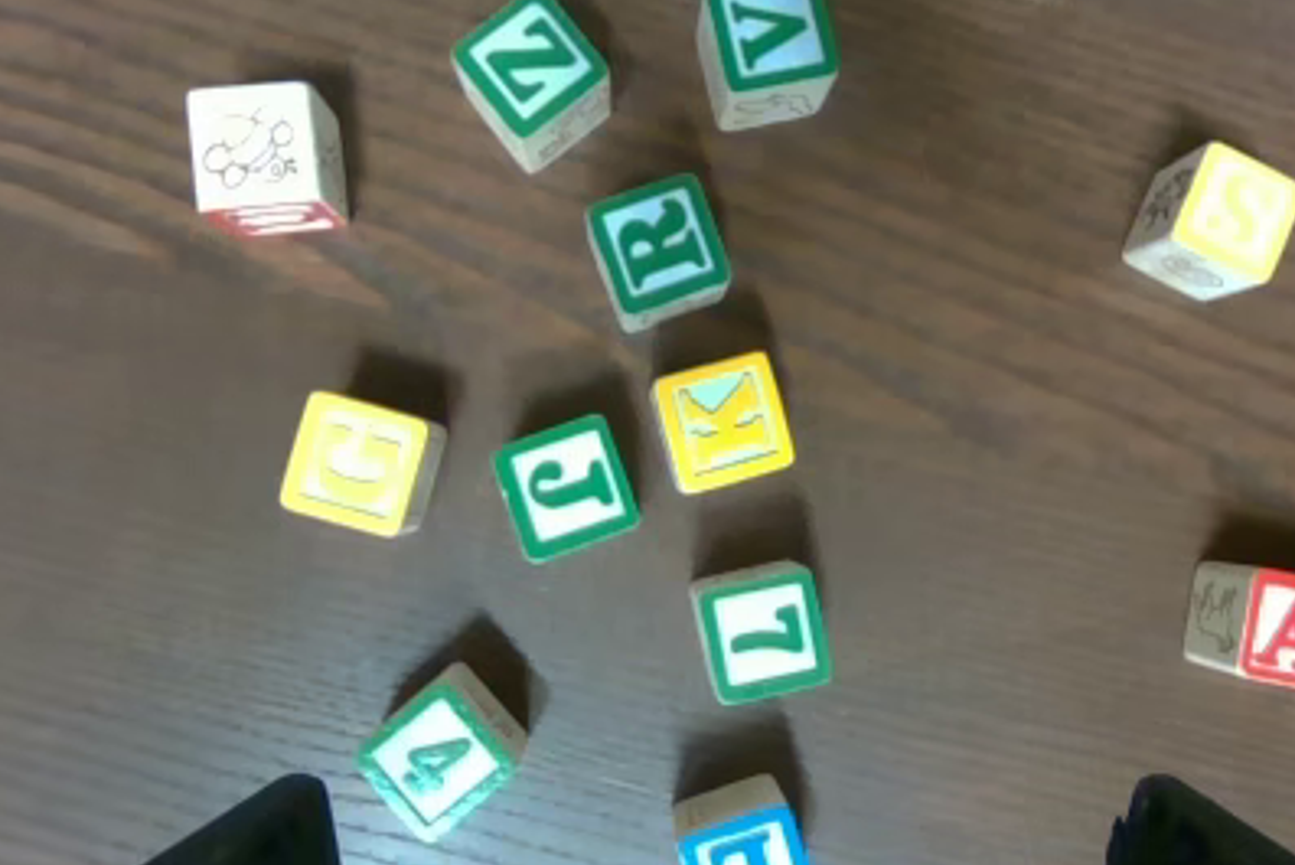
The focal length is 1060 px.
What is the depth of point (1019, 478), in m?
0.306
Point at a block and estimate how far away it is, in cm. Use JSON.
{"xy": [533, 73], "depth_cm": 26.6}
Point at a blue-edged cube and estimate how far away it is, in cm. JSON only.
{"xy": [735, 824], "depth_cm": 26.7}
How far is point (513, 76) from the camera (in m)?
0.266
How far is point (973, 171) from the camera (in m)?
0.307
